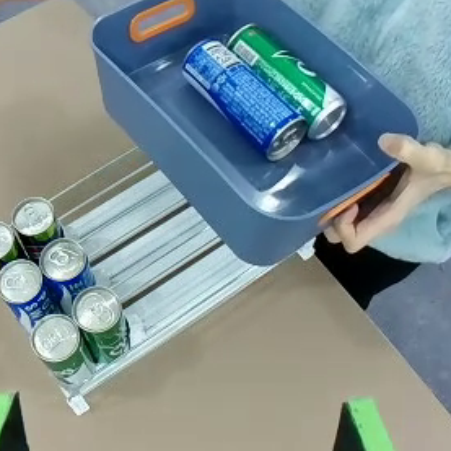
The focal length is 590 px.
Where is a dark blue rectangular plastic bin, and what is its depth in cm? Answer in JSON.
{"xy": [274, 217], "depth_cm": 43.3}
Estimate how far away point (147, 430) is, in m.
0.685
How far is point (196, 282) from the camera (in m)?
0.765
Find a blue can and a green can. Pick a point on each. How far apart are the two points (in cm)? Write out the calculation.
Blue can: at (212, 69), depth ≈ 54.2 cm
Green can: at (310, 95), depth ≈ 52.4 cm
Gap across the image ≈ 9.5 cm
Depth gap = 54.2 - 52.4 = 1.8 cm
Straight-line distance = √(gap across the image² + depth gap²) = √(9.5² + 1.8²) = 9.7 cm
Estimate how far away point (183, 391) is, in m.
0.705
